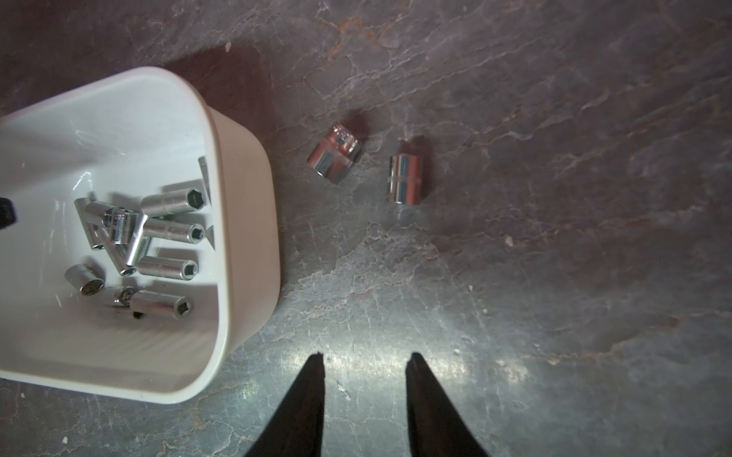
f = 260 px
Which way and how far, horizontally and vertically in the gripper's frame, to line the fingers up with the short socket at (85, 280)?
left: 247 mm and down: 55 mm
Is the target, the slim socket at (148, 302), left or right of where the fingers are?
left
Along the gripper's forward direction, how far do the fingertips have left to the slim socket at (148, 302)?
93 mm
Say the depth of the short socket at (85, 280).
228 mm
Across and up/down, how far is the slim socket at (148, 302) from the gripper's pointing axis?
left: 170 mm and down: 55 mm
